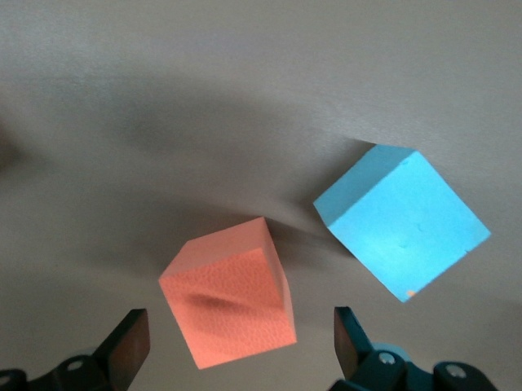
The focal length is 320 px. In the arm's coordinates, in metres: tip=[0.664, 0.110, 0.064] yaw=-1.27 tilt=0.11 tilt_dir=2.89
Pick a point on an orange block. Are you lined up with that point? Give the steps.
Orange block: pixel (229, 299)
Going straight down, the gripper lands at: (243, 305)
Offset right in the picture: about -0.007 m
Offset up in the picture: about 0.003 m
Picture right, in the arm's axes = (cos(yaw), sin(yaw)) = (cos(-1.27), sin(-1.27)) = (0.296, -0.955)
Picture up, in the arm's axes = (-sin(yaw), cos(yaw)) = (0.955, 0.296)
Move = offset right * picture right + offset up * picture up = -0.007 * (0.296, -0.955) + 0.003 * (0.955, 0.296) = (0.001, 0.008) m
Goal = tip + move = (0.664, 0.110) + (0.001, 0.008) = (0.665, 0.118) m
Distance to move = sqrt(0.001^2 + 0.008^2) = 0.008 m
Lined up (within 0.02 m)? 0.008 < 0.02, so yes
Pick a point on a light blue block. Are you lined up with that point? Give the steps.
Light blue block: pixel (402, 229)
Going straight down, the gripper lands at: (243, 305)
Offset right in the picture: about 0.082 m
Offset up in the picture: about 0.042 m
Picture right, in the arm's axes = (cos(yaw), sin(yaw)) = (cos(-1.27), sin(-1.27)) = (0.296, -0.955)
Picture up, in the arm's axes = (-sin(yaw), cos(yaw)) = (0.955, 0.296)
Move = offset right * picture right + offset up * picture up = 0.082 * (0.296, -0.955) + 0.042 * (0.955, 0.296) = (0.064, -0.066) m
Goal = tip + move = (0.664, 0.110) + (0.064, -0.066) = (0.728, 0.044) m
Distance to move = sqrt(0.064^2 + (-0.066)^2) = 0.092 m
Lined up (within 0.02 m)? 0.092 >= 0.02, so no
